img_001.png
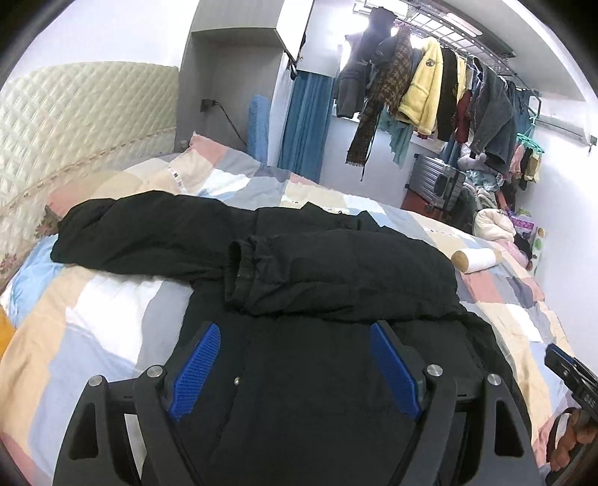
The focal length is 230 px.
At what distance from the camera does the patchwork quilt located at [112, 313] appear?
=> approx. 27 centimetres
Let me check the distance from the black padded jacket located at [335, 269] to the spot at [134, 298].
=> approx. 33 centimetres
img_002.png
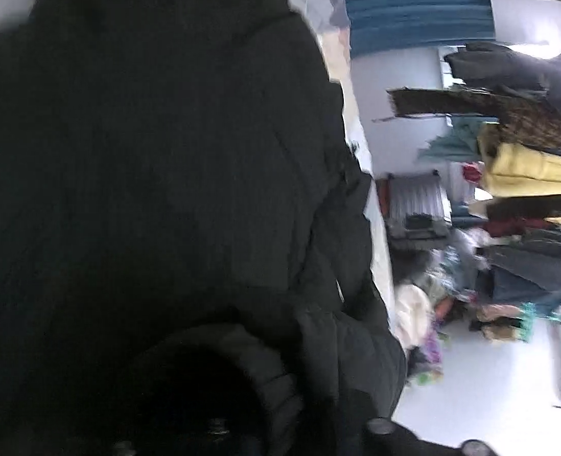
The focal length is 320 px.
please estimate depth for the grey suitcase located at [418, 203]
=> approx. 200 centimetres
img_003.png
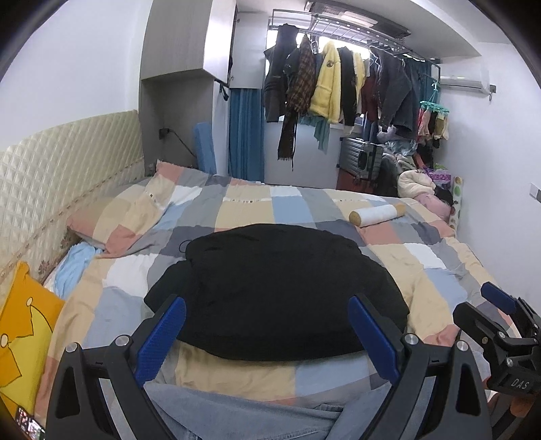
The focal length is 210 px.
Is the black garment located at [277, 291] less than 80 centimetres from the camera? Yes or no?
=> yes
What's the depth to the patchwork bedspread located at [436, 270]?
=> approx. 61 centimetres
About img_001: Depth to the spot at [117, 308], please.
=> approx. 28 centimetres
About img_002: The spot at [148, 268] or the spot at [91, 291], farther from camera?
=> the spot at [148, 268]
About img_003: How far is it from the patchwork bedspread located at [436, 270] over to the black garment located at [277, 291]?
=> approx. 70 centimetres
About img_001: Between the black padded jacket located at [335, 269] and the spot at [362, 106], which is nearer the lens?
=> the black padded jacket located at [335, 269]
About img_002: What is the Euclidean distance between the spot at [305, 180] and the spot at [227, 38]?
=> approx. 16 centimetres
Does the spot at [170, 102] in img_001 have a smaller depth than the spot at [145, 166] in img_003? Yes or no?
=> yes
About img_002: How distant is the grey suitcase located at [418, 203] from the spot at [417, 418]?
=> approx. 150 centimetres
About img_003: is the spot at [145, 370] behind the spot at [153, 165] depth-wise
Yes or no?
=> no
